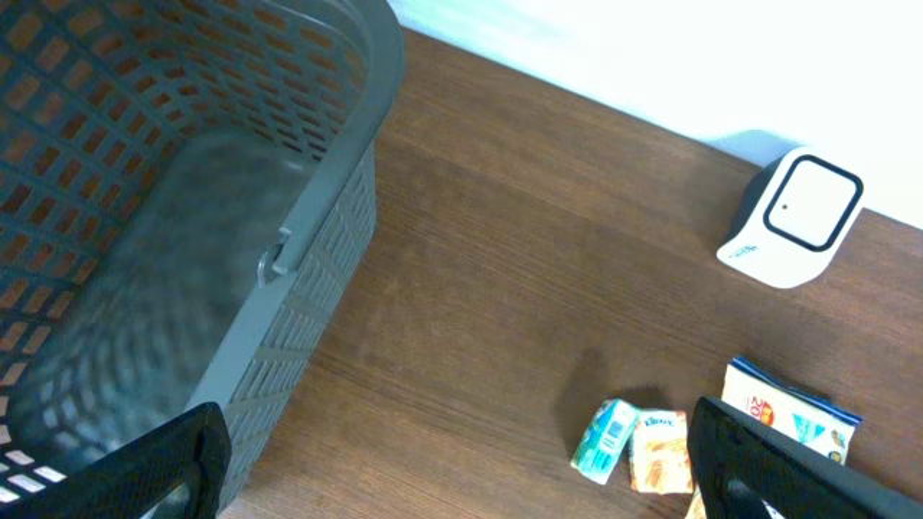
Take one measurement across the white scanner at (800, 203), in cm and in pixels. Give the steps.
Real size ≈ 14.2 cm
Edges: (762, 281), (824, 156)
Size in pixels = √((824 - 762)² + (281 - 156)²) = 140 px
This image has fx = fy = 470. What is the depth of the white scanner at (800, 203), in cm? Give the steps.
Depth = focal length × real size / size in pixels = 470 × 14.2 / 140 = 47.7 cm
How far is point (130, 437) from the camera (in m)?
0.443
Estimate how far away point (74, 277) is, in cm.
44.7
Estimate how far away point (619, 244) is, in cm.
53.8
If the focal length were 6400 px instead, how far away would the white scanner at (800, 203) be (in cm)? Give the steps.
Depth = focal length × real size / size in pixels = 6400 × 14.2 / 140 = 649.1 cm
